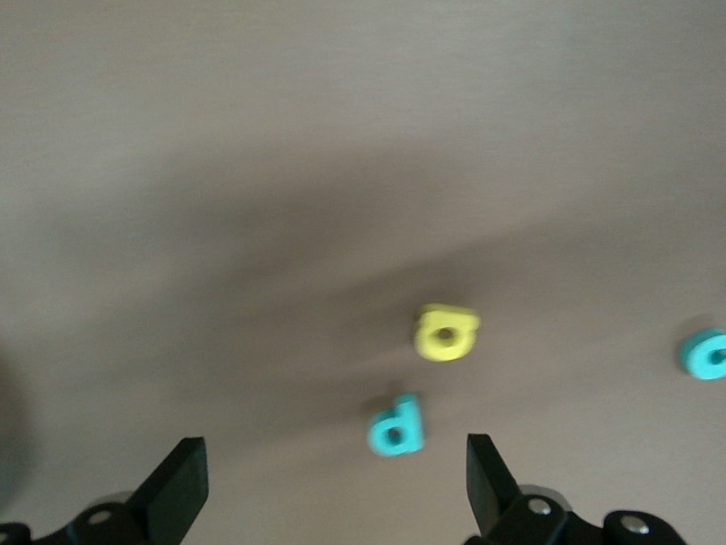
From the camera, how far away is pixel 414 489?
24.4cm

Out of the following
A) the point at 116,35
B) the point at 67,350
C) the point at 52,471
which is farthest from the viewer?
the point at 52,471

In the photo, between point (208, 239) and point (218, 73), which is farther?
point (208, 239)

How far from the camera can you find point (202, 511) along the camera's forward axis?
0.802ft

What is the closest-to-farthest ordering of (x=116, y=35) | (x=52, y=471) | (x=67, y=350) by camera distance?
1. (x=116, y=35)
2. (x=67, y=350)
3. (x=52, y=471)

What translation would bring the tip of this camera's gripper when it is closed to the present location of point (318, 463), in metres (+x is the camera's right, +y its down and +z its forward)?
(-0.016, 0.038, 0.071)

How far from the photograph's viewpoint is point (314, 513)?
0.248 metres

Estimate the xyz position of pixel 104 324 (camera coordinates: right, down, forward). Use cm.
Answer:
(-12.1, 2.2, 20.2)

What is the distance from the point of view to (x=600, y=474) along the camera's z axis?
245mm

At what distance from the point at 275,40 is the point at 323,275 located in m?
0.096

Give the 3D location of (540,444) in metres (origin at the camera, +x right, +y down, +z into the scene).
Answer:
(0.094, 0.090, 0.236)

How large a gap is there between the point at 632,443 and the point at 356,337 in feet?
0.539

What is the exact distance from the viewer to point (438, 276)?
20.0 cm

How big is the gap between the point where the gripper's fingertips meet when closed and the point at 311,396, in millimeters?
59

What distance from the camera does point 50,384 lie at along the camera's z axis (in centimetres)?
21.3

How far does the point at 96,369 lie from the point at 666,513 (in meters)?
0.324

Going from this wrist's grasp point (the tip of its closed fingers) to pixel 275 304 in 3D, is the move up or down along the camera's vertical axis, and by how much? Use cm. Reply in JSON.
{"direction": "up", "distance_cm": 5.0}

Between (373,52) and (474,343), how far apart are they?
0.444 feet

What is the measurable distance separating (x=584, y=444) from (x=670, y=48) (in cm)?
19.2

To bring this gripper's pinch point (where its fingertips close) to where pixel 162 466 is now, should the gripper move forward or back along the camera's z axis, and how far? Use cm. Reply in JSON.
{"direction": "back", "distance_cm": 3.7}

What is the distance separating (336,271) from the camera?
0.647ft

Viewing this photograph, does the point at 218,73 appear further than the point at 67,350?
No

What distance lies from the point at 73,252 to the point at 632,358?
268 mm

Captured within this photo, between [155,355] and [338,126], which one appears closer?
[338,126]

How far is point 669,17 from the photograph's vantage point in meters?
0.166

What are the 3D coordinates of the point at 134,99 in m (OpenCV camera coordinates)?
(-0.090, -0.069, 0.170)

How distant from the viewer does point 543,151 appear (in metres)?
0.182
